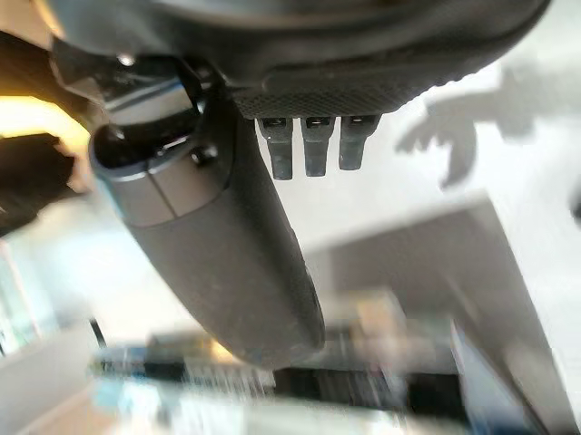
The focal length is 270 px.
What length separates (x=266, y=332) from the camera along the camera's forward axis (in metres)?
0.081

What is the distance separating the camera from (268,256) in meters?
0.067

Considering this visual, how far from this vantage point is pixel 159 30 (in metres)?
0.042

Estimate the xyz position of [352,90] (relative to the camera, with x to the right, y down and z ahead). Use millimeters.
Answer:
(14, -31, 61)

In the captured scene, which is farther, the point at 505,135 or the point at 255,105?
the point at 505,135

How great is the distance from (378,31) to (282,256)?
0.166ft

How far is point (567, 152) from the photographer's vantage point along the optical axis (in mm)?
204

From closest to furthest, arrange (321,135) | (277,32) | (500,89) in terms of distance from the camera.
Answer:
(277,32)
(321,135)
(500,89)

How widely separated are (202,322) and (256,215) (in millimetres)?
38

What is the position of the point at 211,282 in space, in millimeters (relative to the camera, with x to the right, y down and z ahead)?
(-19, 13, 66)

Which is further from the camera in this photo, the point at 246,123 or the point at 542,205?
the point at 542,205

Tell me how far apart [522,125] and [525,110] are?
0.037 ft

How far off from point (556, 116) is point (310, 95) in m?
0.245

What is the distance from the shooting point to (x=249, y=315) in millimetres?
76

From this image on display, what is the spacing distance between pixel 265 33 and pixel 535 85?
26.0 centimetres

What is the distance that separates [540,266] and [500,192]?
68mm

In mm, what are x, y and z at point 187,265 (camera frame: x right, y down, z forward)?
(-24, 9, 63)

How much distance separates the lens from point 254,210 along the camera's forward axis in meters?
0.061

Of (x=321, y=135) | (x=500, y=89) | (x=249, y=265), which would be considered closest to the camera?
(x=249, y=265)

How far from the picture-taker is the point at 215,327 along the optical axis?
0.078m

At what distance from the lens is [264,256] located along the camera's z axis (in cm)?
6.7

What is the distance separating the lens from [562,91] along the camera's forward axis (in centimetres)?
19.9

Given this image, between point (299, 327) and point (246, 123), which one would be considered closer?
point (246, 123)
